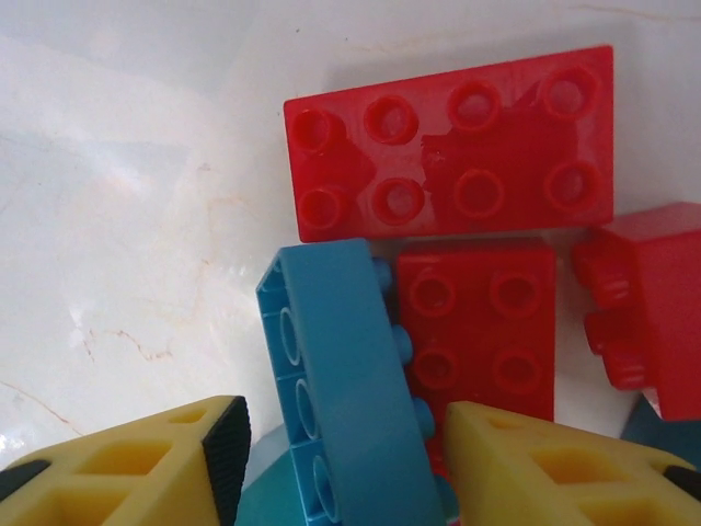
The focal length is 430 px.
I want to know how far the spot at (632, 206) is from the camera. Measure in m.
around 0.093 m
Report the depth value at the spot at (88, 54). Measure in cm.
around 12.5 cm
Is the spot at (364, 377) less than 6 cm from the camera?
no
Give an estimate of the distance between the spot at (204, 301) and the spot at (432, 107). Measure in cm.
around 8.7 cm
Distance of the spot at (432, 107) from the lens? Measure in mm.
around 84 mm
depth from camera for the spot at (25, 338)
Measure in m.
around 0.158 m
